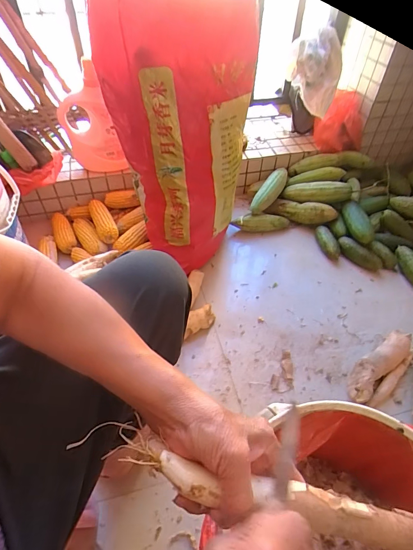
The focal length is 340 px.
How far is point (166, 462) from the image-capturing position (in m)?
0.278

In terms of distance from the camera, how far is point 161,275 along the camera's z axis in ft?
1.247

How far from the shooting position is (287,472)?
282 millimetres

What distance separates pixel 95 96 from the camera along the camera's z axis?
0.838 m

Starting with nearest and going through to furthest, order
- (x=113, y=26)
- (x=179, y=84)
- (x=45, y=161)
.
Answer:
(x=113, y=26) → (x=179, y=84) → (x=45, y=161)

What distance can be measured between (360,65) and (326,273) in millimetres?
812

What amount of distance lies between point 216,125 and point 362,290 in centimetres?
58.7

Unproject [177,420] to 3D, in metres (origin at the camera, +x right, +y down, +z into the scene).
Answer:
(-0.025, 0.122, 0.281)

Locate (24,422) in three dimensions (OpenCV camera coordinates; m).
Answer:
(-0.169, 0.138, 0.312)

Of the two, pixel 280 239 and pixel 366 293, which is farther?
pixel 280 239

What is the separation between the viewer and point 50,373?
1.079ft

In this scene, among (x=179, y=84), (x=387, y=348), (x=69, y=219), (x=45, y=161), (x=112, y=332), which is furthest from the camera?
(x=69, y=219)

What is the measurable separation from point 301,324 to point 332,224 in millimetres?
392

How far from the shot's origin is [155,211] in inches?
33.36

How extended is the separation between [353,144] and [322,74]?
263 mm

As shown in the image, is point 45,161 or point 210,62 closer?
point 210,62

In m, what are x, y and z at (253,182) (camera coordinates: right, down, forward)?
(0.171, -0.335, 1.211)

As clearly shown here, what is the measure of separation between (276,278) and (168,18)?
666 mm

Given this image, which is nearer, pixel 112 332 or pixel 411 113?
pixel 112 332

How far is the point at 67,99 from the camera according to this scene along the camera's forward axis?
87.7 centimetres

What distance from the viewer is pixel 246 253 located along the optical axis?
40.94 inches

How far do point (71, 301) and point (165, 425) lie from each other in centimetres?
13.4

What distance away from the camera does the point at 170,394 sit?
0.944 ft
